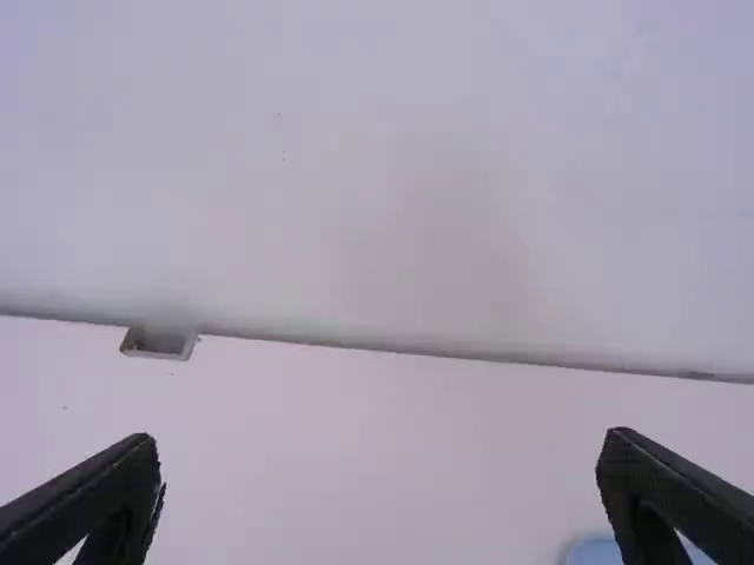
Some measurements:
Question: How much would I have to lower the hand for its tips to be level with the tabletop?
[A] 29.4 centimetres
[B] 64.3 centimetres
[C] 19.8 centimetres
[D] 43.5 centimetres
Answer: [A] 29.4 centimetres

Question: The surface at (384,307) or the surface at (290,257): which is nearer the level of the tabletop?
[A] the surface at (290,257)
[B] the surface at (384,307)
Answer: [B] the surface at (384,307)

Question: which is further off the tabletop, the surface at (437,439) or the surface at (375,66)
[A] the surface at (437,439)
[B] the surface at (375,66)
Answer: [B] the surface at (375,66)

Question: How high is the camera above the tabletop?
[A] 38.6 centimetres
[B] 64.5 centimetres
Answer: [A] 38.6 centimetres

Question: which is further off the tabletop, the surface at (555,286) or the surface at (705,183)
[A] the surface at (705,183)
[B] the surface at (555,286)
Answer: [A] the surface at (705,183)

